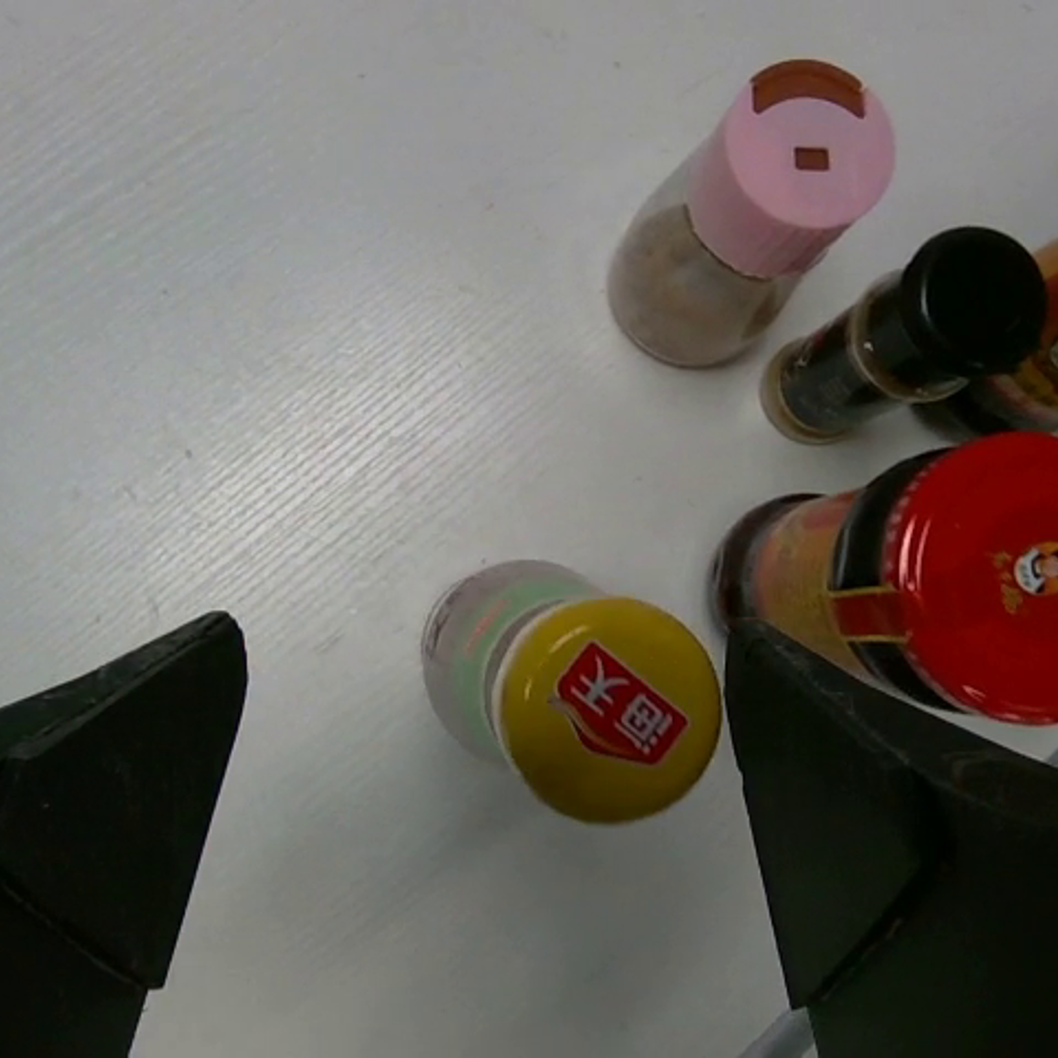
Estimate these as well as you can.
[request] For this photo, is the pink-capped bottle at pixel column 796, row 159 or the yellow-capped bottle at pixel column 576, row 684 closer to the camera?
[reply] the yellow-capped bottle
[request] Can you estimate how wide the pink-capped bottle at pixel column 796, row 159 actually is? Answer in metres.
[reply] 0.046 m
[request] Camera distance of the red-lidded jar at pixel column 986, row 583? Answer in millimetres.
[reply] 189 mm
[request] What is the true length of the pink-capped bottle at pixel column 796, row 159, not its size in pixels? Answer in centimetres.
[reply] 11.1 cm
